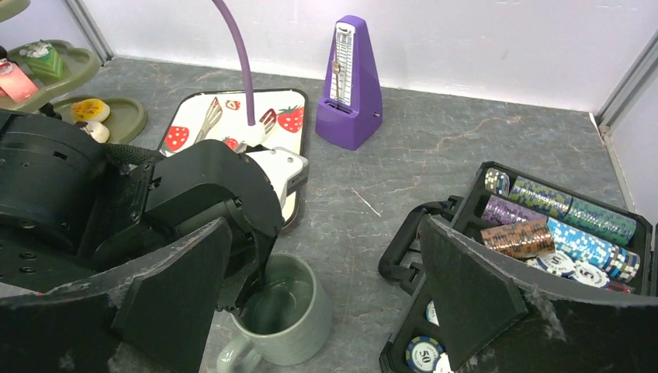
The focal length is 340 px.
Query: Does the end effector need a leftward or rightward shift to align with the grey-green mug @ [293, 291]?
Result: left
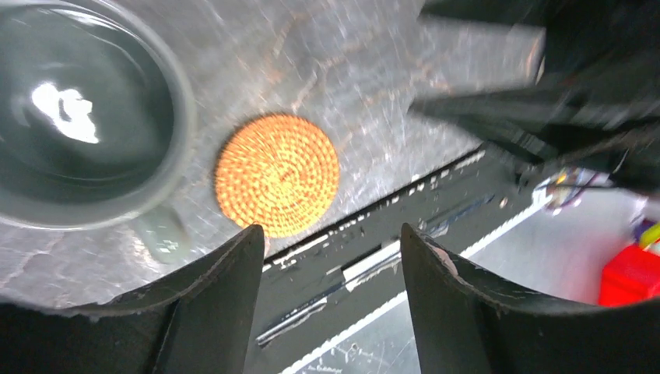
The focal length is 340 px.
Query: Does the end effector need a leftward or rightward shift to align with the brown coaster @ [278, 164]?
Result: left
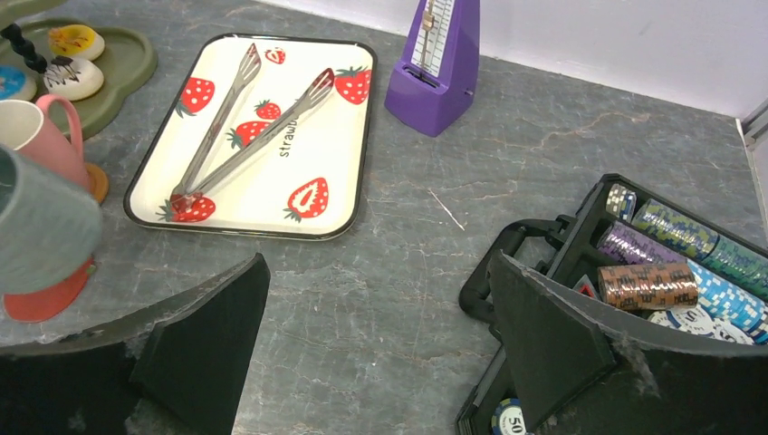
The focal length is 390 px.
Query: Does the end effector need a leftward or rightward shift to align with the red coaster @ [30, 307]?
Result: left
